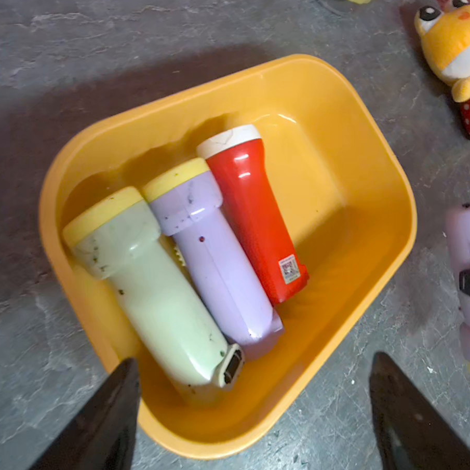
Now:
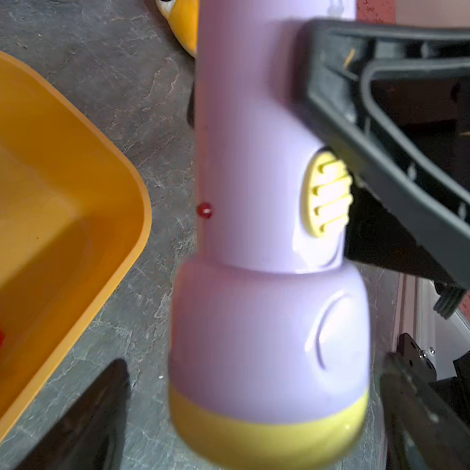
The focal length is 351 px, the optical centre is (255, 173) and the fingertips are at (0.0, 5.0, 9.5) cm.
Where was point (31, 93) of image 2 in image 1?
[345, 103]
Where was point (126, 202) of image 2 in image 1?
[386, 204]
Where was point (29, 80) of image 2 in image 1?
[348, 94]
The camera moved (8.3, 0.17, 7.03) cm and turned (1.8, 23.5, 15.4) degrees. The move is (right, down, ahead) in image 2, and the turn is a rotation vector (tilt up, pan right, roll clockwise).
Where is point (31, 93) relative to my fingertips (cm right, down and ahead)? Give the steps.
Same point in image 1: (345, 103)
Lens distortion: small
Without the rotation = (345, 103) rotated by (-1.8, -23.5, -15.4) degrees = (180, 113)
Shift in x = 180 - 31 = 149 px
Pixels from centre = 180 - 255 = -75 px
Depth = (focal length · move right - pixels from centre · move ahead) / shift = (351 · 8.3 - (-75) · 7.03) / 149 = (2913.3 - (-527.25)) / 149 = 3440.55 / 149 = 23.1 cm
Right of the camera ≈ -14.8 cm
Down from the camera ≈ -5.0 cm
Offset = (right, down, depth) - fingertips = (-14.8, -5.0, 23.1) - (0.0, 5.0, 9.5) = (-14.8, -10.0, 13.6) cm
Is that point where the fingertips would close? no
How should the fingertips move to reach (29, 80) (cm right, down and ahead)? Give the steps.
Same point in image 1: (348, 94)
Lens distortion: small
Without the rotation = (348, 94) rotated by (-1.8, -23.5, -15.4) degrees = (181, 104)
Shift in x = 181 - 29 = 152 px
Pixels from centre = 181 - 255 = -74 px
Depth = (focal length · move right - pixels from centre · move ahead) / shift = (351 · 8.3 - (-74) · 7.03) / 152 = (2913.3 - (-520.22)) / 152 = 3433.52 / 152 = 22.6 cm
Right of the camera ≈ -14.6 cm
Down from the camera ≈ -5.6 cm
Offset = (right, down, depth) - fingertips = (-14.6, -5.6, 22.6) - (0.0, 5.0, 9.5) = (-14.6, -10.6, 13.1) cm
Is that point where the fingertips would close? no
